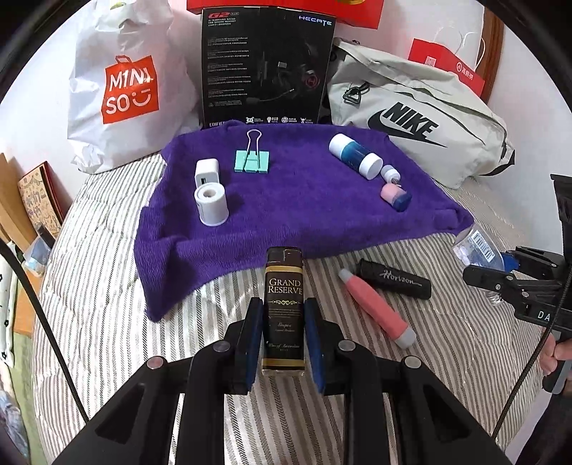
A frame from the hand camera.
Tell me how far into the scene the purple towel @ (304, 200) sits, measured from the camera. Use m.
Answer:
0.24 m.
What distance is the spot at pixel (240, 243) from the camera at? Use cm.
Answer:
16 cm.
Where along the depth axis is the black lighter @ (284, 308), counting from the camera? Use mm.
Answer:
118 mm.
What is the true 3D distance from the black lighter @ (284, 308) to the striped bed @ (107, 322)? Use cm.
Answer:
16 cm.
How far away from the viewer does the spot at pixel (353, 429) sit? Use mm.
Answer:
42 mm.
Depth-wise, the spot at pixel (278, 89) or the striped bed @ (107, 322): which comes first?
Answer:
The striped bed @ (107, 322).
